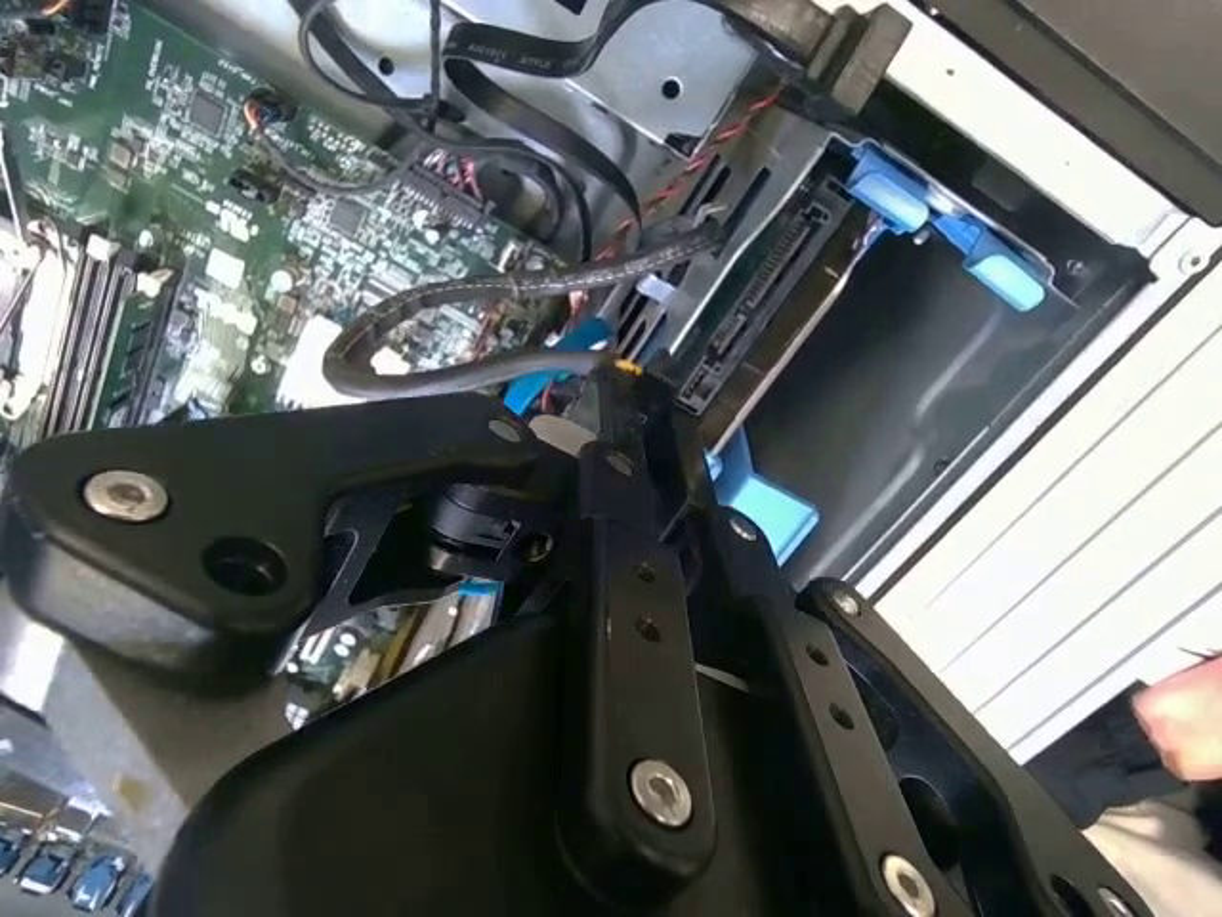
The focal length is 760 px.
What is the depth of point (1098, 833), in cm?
76.3
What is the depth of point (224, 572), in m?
0.07
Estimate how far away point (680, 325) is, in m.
0.18
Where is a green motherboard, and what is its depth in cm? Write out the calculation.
Location: (214, 281)
Edge pixels: (53, 222), (487, 209)
Size in the image = √((487 - 53)² + (222 - 209)²) = 434 px
Physical size ≈ 17.5 cm
Distance = focal length · physical size / size in the image = 760 · 17.5 / 434 = 30.6 cm
